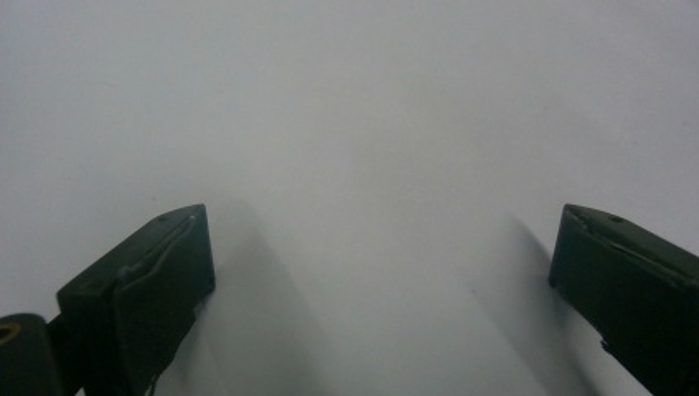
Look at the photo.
Prompt: How far back from the spot at pixel x=665, y=243 is the spot at pixel x=193, y=20 along the optical axis? Reply in plain English.
Response: Depth difference is 8.0 cm.

Prompt: The spot at pixel x=541, y=51 and the spot at pixel x=378, y=315: which is further from the camera? Reply in plain English.
Response: Farther: the spot at pixel x=541, y=51

Prompt: Estimate the camera's range to the spot at pixel x=149, y=188. Reply in plain English.
Response: The camera is 11.3 cm from the spot at pixel x=149, y=188.

Prompt: Next, the distance between the spot at pixel x=378, y=315 and the spot at pixel x=541, y=51. Reply in plain English.
Response: Just about 11.9 cm.

Prompt: Tell me how far into the scene the spot at pixel x=358, y=279 sits, measured from the camera. Reply in plain English.
Response: The camera is 10.1 cm from the spot at pixel x=358, y=279.

Prompt: Where along the depth axis is the spot at pixel x=523, y=370, counting from the camera? Reply in plain English.
Response: That's 9.0 cm.

